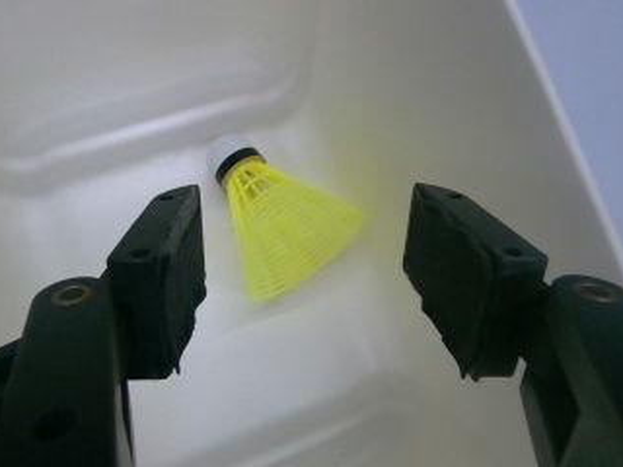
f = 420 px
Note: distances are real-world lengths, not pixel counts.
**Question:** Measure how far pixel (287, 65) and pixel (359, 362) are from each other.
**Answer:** Around 16.9 cm, point to point.

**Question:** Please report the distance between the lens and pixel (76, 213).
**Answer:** Looks like 20.9 cm.

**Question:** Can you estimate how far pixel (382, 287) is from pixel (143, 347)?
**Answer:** It's about 17.6 cm.

